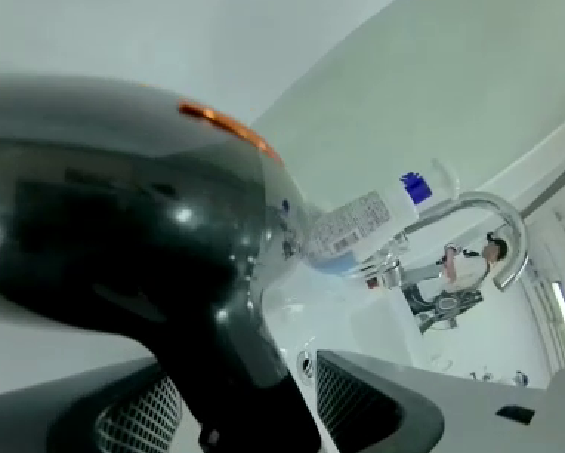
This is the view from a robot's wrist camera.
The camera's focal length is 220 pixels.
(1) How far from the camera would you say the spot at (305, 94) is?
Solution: 0.337 m.
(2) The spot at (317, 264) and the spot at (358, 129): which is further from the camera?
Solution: The spot at (358, 129).
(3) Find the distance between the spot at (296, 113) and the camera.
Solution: 0.359 m.
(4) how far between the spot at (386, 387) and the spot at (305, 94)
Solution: 0.379 m.
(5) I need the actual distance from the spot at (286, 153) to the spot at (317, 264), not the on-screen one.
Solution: 0.262 m.
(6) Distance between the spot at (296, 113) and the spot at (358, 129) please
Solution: 0.155 m.
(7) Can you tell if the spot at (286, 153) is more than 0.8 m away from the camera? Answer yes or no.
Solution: No.
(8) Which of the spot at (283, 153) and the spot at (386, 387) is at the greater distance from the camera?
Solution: The spot at (283, 153).
